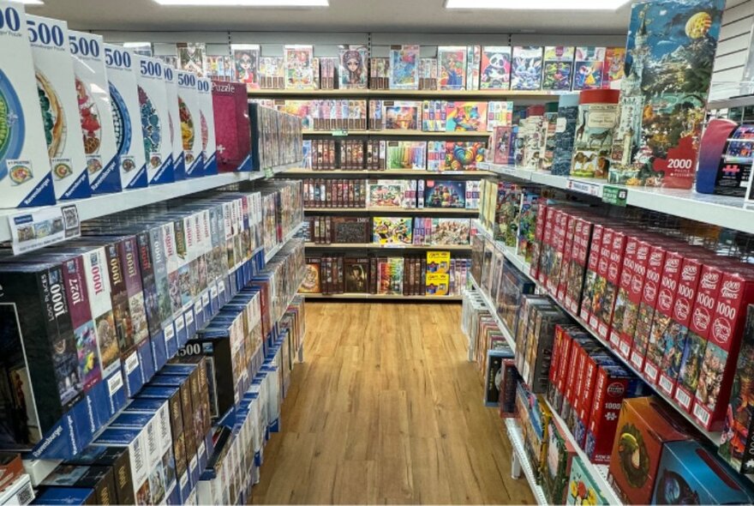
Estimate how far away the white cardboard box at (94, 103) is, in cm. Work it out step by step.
Opposite edges: (85, 32), (107, 193)
True size ≈ 33.3 cm
Size in the image = √((107 - 85)² + (193 - 32)²) = 162 px
Focal length ≈ 470 px
Distance = focal length × true size / size in the image = 470 × 33.3 / 162 = 96.6 cm
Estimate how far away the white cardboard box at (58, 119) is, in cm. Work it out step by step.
Opposite edges: (45, 17), (75, 198)
True size ≈ 33.0 cm
Size in the image = √((75 - 45)² + (198 - 17)²) = 183 px
Distance = focal length × true size / size in the image = 470 × 33.0 / 183 = 84.8 cm
